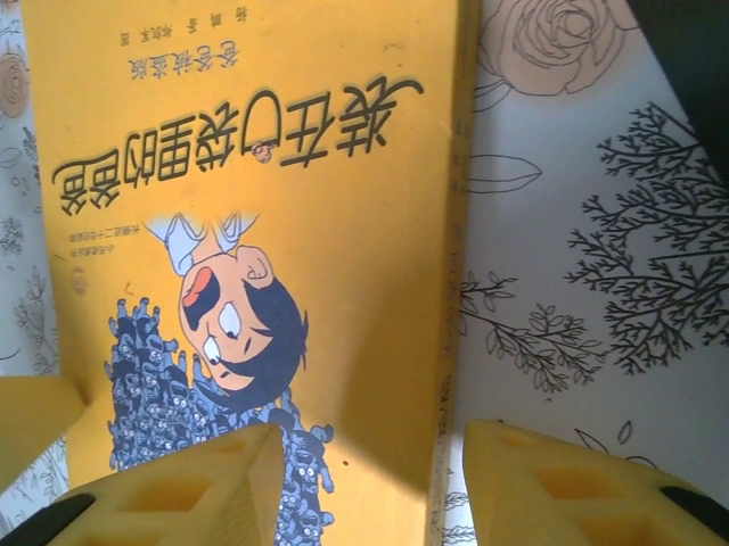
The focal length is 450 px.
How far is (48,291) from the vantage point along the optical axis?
0.19m

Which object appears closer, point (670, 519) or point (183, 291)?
point (670, 519)

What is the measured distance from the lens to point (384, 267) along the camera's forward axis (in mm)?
94

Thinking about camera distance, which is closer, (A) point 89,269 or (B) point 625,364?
(B) point 625,364

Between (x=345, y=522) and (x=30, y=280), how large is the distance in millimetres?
179

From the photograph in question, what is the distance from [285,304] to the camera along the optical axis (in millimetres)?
108

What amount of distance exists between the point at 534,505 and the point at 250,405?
79 millimetres

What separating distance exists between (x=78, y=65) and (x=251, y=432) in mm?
123

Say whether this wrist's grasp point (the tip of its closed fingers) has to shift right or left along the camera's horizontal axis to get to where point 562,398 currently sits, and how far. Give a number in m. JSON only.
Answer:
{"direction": "right", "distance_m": 0.040}

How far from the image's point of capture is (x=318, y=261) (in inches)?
4.02

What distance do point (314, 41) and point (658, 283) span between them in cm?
8.5

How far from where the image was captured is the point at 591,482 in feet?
0.23

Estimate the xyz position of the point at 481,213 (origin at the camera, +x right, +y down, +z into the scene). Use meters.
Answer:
(0.025, -0.013, 0.097)

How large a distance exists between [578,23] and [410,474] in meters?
0.10

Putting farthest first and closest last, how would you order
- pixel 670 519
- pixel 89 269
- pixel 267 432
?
pixel 89 269
pixel 267 432
pixel 670 519

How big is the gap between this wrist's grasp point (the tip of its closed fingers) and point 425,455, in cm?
1.2

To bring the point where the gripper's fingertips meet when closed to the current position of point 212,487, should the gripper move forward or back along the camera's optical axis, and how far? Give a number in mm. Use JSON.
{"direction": "back", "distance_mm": 27}

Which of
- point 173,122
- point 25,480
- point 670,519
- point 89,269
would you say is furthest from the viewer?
point 25,480

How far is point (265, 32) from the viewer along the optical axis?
10.2cm

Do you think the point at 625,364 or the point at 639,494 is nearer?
the point at 639,494

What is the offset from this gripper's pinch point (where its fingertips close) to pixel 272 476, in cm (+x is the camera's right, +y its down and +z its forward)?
(-1.9, 0.3, -1.0)

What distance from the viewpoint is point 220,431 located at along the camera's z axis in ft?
0.41

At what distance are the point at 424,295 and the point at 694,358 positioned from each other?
51mm

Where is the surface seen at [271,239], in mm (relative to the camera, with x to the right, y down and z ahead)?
(-23, -8, 108)

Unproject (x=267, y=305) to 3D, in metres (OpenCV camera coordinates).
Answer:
(-0.025, 0.008, 0.111)

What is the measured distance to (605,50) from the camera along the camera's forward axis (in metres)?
0.08

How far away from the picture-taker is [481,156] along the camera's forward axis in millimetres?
96
